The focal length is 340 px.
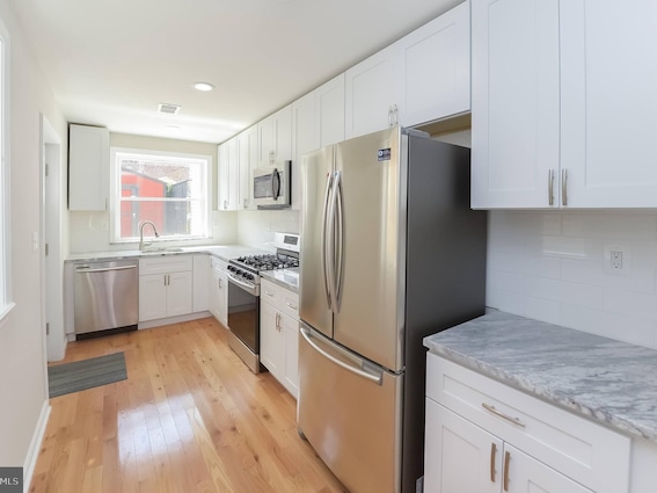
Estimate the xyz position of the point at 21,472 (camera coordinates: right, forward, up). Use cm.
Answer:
(-153, 163, -113)

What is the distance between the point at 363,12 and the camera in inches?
70.2

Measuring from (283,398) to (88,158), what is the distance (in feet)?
11.6

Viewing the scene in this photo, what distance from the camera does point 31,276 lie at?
2.07 metres

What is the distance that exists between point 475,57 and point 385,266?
105cm

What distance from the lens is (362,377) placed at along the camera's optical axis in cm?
163

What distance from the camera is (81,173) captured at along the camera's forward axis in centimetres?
384

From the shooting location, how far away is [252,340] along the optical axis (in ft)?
10.2

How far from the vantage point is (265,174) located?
3.39m

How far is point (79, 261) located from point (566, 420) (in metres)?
4.31

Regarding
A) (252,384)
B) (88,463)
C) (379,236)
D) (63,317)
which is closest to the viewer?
(379,236)

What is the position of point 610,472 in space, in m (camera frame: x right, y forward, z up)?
(0.78, 0.98, -0.63)

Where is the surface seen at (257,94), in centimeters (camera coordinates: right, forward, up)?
(-63, 297, 133)

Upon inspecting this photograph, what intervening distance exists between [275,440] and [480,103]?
88.2 inches

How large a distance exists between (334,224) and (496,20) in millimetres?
1144

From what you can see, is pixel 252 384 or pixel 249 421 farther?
pixel 252 384

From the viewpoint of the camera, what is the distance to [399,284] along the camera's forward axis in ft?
4.81

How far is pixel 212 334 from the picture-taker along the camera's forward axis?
158 inches

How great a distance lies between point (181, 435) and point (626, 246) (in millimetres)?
2609

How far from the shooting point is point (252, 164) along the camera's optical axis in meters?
3.90

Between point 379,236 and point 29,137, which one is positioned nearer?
point 379,236

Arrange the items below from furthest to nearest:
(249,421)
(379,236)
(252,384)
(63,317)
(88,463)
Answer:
(63,317) > (252,384) > (249,421) > (88,463) > (379,236)
